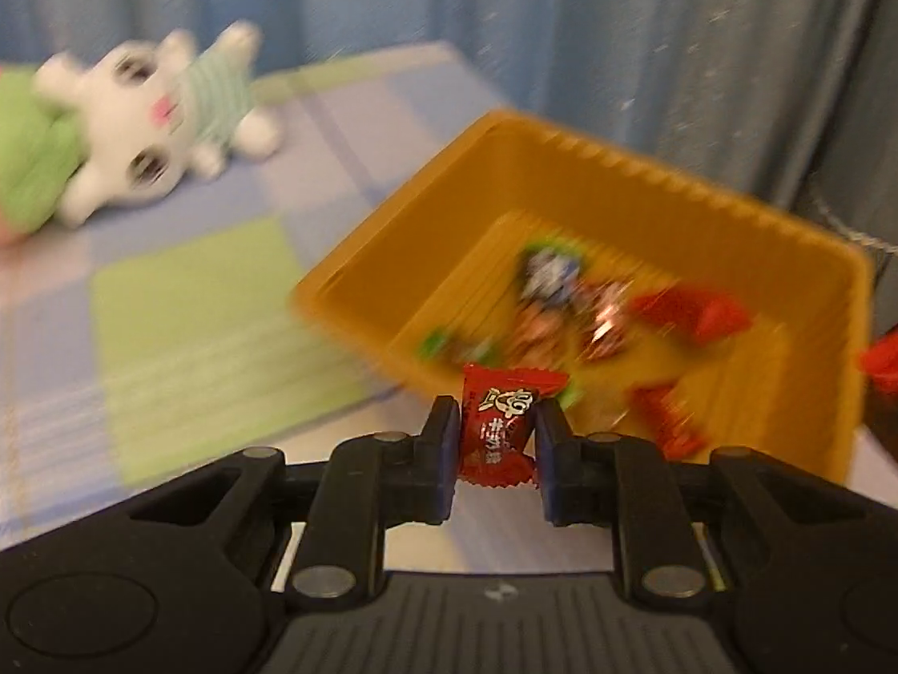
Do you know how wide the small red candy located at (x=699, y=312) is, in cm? About 2.9 centimeters
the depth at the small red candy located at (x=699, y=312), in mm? About 318 millimeters
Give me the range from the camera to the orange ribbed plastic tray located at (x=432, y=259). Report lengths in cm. About 35.8 centimeters
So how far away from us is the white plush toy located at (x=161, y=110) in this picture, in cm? About 38.0 centimeters
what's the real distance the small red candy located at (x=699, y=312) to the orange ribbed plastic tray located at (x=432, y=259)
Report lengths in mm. About 159 millimeters
